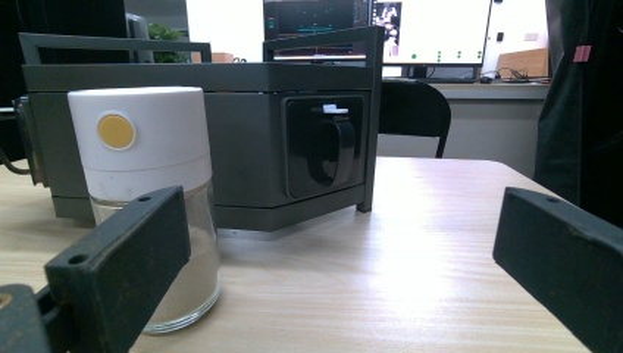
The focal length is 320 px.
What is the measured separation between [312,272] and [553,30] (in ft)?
4.693

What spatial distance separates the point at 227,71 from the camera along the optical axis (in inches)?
9.02

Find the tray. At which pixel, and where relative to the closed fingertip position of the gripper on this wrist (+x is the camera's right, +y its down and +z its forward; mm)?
(243, 133), offset (-59, -39, 125)

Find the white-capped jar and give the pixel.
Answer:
(143, 191)

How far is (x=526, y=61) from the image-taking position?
1773 mm

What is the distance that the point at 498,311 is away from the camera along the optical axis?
18.7 centimetres

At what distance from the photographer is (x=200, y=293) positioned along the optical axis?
0.179 metres

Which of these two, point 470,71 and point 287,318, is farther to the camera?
point 470,71

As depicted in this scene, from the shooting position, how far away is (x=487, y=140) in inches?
61.15

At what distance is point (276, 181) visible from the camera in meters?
0.246

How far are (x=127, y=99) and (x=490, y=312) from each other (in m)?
0.225

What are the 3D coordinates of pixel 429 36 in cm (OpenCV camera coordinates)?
(63.6, -75.1, 170.5)

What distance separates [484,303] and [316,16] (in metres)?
1.917

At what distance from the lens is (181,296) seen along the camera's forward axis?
17.0cm

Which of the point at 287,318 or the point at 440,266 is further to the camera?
the point at 440,266

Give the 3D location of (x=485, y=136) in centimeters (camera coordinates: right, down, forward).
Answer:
(85.0, -19.6, 155.0)

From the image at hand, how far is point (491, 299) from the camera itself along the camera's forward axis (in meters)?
0.197

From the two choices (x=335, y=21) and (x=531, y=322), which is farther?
(x=335, y=21)

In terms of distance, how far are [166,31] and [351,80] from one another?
4.248 m
